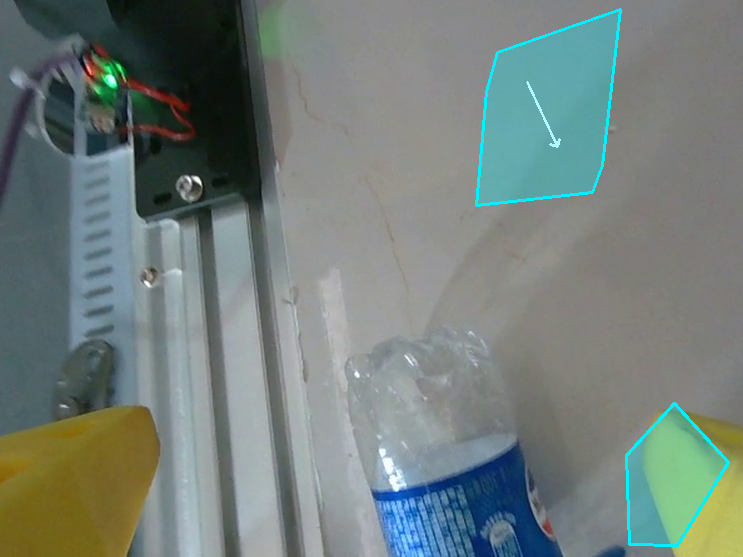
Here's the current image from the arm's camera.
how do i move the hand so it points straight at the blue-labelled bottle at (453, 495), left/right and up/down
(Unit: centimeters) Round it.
right: 2 and down: 6
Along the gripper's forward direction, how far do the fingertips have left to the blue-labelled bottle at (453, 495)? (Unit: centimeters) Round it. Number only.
3
